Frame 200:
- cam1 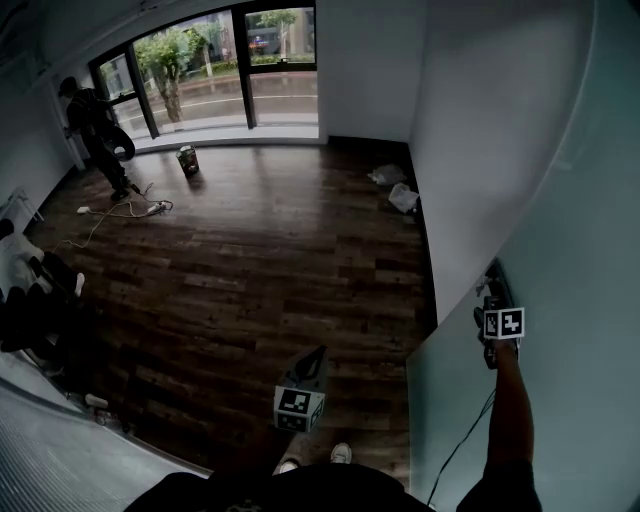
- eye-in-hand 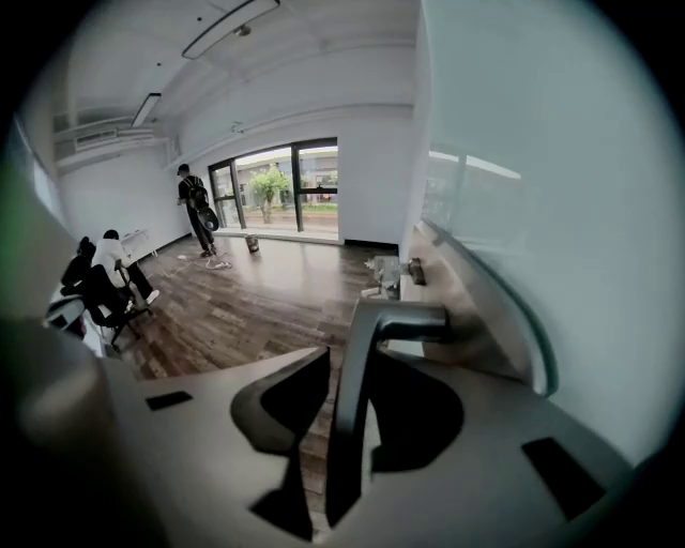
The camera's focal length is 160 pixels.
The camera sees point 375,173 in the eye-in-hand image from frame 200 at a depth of 2.15 m.
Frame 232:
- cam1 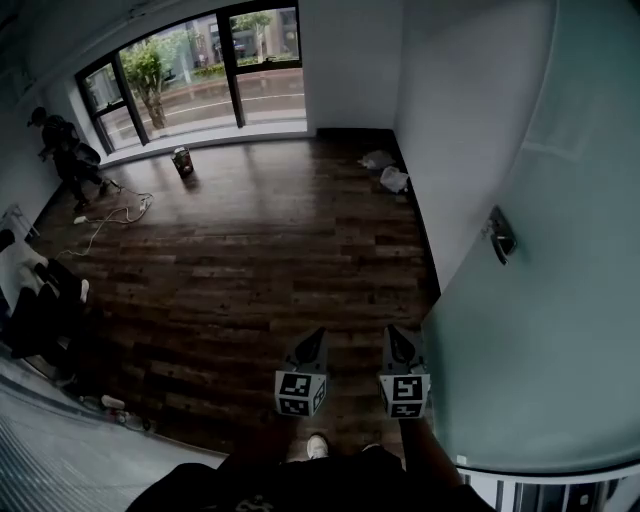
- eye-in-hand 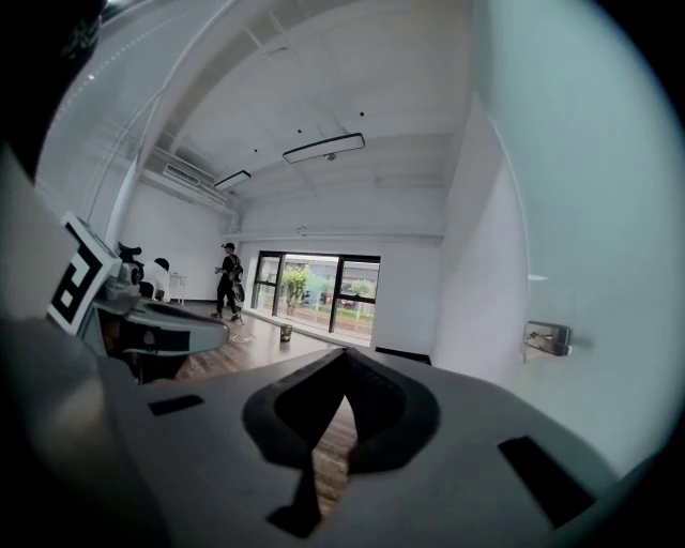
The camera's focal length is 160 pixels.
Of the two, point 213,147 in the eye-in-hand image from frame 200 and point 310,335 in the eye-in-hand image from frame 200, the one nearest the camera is point 310,335 in the eye-in-hand image from frame 200.
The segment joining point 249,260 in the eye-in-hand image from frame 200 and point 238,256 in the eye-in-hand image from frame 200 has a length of 0.39 m.
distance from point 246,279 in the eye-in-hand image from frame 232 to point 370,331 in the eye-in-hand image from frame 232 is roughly 3.63 m
